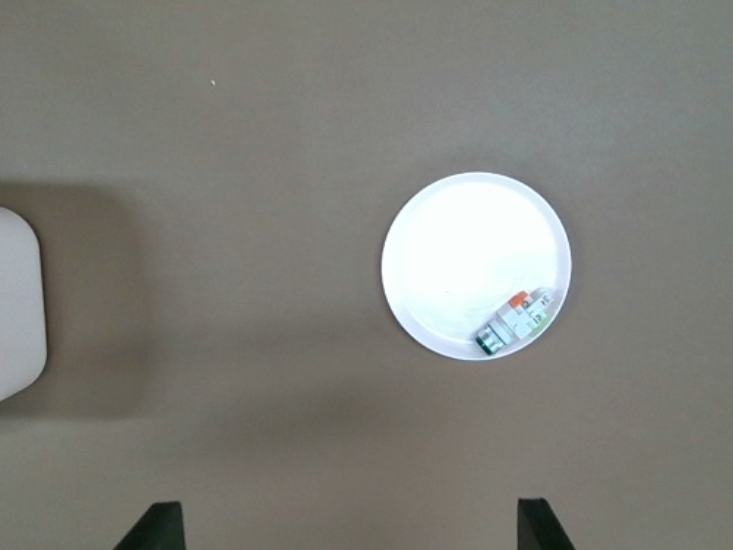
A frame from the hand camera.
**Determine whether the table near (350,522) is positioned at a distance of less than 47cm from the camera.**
No

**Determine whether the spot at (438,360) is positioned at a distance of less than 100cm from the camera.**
Yes

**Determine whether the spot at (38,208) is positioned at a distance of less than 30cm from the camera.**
No

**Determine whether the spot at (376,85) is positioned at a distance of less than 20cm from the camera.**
No

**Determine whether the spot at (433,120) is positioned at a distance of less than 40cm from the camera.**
No

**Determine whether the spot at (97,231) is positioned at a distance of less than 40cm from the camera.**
No

